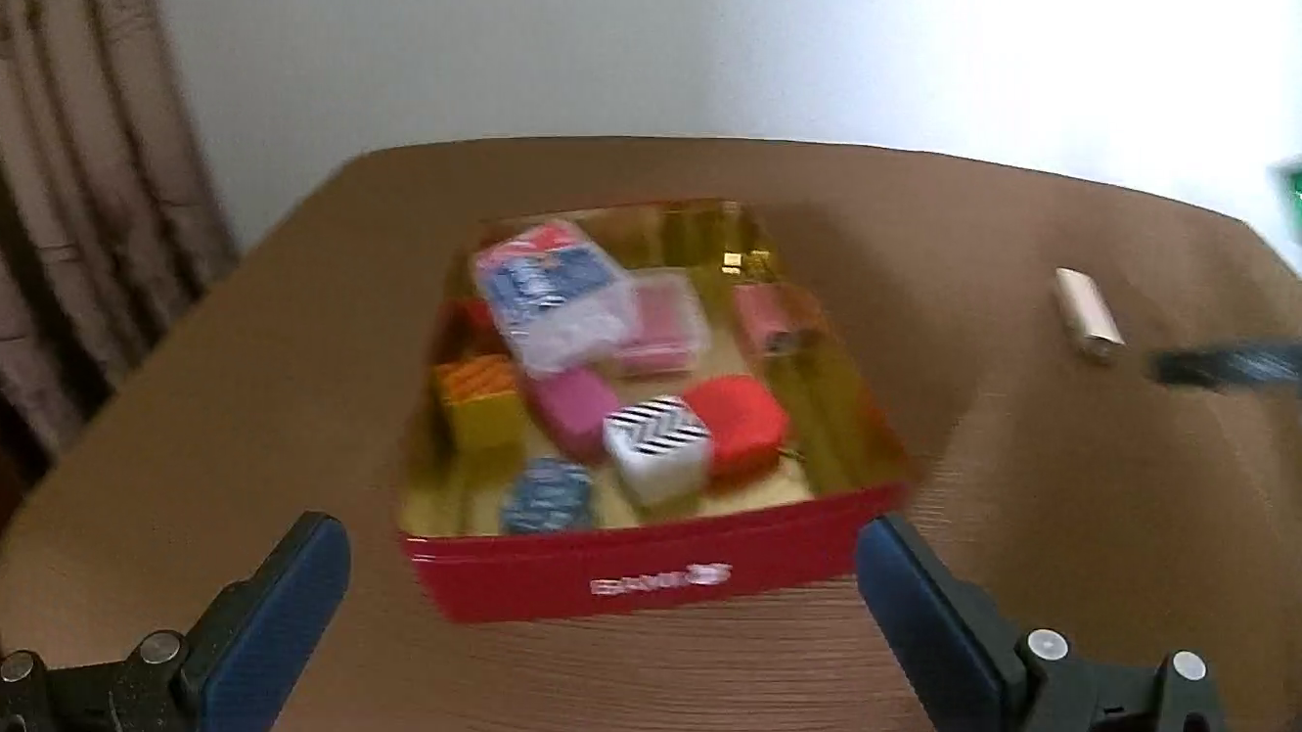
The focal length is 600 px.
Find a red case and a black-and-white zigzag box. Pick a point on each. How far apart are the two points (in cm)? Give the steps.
Red case: pixel (740, 420), depth ≈ 27.0 cm
Black-and-white zigzag box: pixel (660, 449), depth ≈ 24.6 cm
Offset in the image plane ≈ 4.0 cm
Depth offset = 27.0 − 24.6 = 2.4 cm
Total distance = √(offset in the image plane² + depth offset²) = √(4.0² + 2.4²) = 4.7 cm
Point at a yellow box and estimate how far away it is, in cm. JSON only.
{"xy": [482, 407], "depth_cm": 27.3}
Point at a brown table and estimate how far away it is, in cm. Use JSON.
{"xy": [215, 383], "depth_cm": 34.5}
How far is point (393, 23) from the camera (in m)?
0.56
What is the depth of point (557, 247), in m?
0.33
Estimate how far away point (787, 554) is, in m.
0.21
